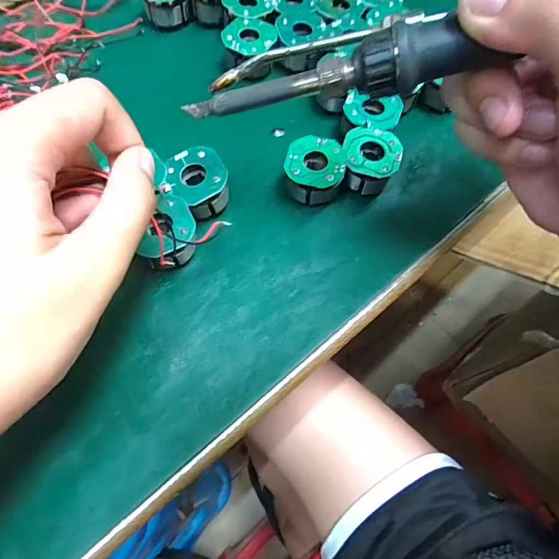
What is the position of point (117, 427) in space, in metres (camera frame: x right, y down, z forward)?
(-0.067, 0.061, 0.165)

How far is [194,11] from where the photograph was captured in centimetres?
26.2

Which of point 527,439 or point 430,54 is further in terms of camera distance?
point 527,439

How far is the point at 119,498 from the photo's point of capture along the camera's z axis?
15.5 centimetres

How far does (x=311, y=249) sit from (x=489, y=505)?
297mm

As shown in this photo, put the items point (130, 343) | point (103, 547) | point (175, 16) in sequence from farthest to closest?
point (175, 16) > point (130, 343) > point (103, 547)

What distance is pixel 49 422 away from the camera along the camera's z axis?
0.537 ft

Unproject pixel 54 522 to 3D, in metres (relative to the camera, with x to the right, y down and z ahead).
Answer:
(-0.085, 0.092, 0.151)

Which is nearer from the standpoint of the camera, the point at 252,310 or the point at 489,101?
the point at 489,101

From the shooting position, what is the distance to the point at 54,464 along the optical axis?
15.8cm

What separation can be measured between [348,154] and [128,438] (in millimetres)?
165

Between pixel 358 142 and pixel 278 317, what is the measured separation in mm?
99

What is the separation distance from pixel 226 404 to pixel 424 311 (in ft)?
3.136

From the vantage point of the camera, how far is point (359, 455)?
0.366m

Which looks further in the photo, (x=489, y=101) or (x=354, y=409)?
(x=354, y=409)

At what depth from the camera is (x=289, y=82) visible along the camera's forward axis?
144 millimetres

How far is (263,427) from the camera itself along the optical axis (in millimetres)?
387

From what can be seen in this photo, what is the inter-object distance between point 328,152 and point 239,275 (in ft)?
0.251

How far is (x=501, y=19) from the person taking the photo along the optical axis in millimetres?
110

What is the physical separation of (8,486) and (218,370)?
0.294 ft

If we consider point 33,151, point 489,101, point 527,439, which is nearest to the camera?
point 33,151

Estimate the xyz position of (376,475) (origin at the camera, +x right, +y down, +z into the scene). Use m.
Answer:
(0.088, 0.177, 0.361)

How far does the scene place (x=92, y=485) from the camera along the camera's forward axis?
0.156 meters
